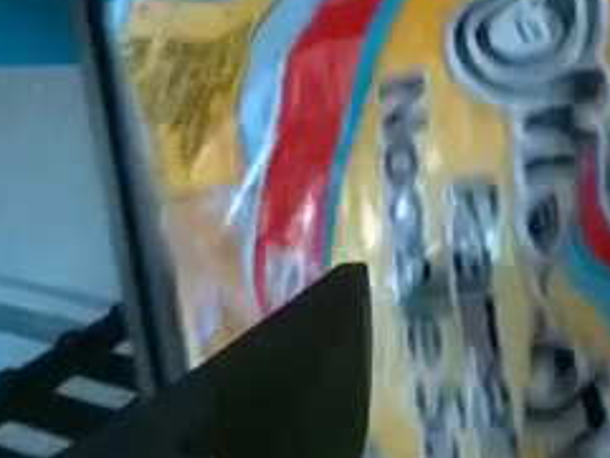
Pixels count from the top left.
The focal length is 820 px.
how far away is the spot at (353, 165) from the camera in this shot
11.7 centimetres.

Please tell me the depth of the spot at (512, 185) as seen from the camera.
10.3 centimetres.

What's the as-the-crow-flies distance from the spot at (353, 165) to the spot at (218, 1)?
4.9 centimetres.

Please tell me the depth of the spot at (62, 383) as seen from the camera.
46.6 centimetres.

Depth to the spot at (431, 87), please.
10.9 centimetres.

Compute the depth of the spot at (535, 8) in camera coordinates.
10.2 centimetres.

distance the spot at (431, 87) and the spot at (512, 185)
1.7 centimetres.

